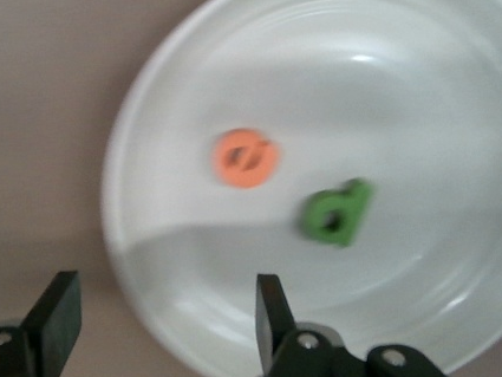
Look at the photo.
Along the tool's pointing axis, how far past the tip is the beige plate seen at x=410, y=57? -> Approximately 42 mm.
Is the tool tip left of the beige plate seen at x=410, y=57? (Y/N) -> Y.
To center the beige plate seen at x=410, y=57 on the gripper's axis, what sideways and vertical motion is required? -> Right by 102 mm / up by 87 mm.
